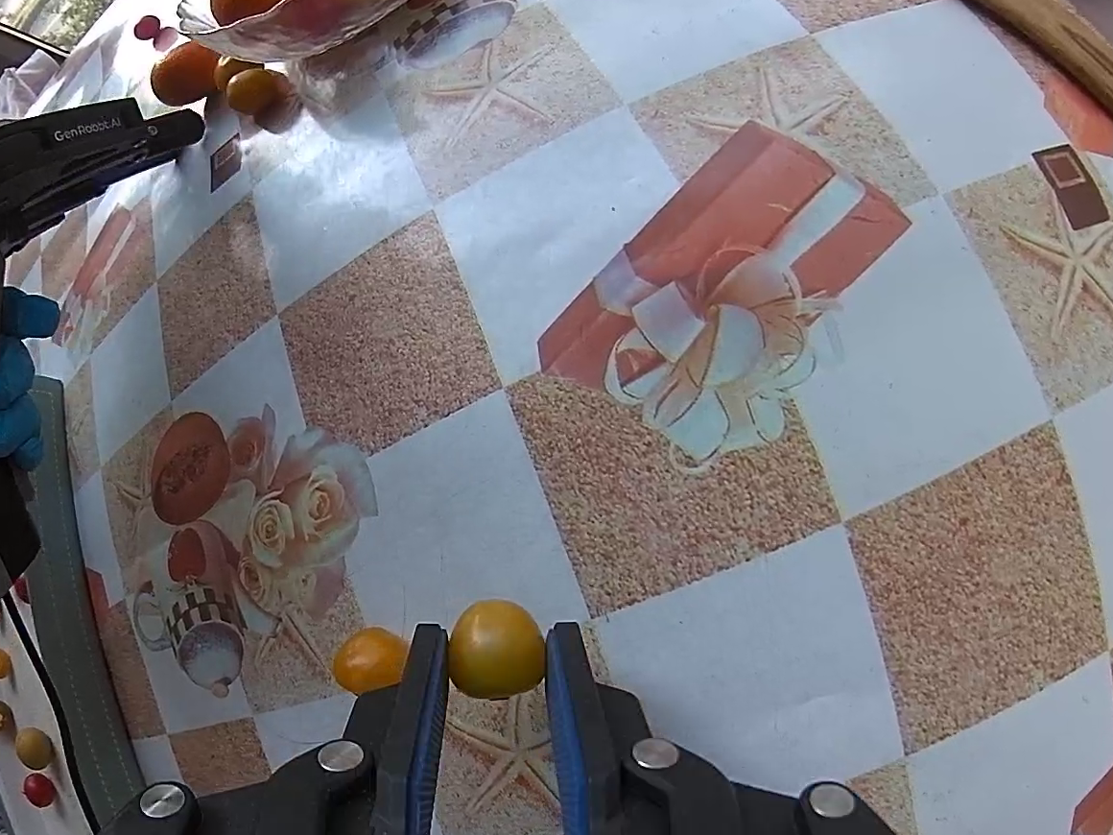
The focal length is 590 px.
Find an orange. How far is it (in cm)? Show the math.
Pixel: (494, 643)
Opposite edges: (496, 600), (496, 698)
Size in pixels = 698 - 600 = 98 px
True size: about 2.0 cm
Distance from the camera = focal length * true size / size in pixels = 590 * 2.0 / 98 = 12.0 cm
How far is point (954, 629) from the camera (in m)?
0.11
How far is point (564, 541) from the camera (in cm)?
14.7
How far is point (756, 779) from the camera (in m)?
0.12
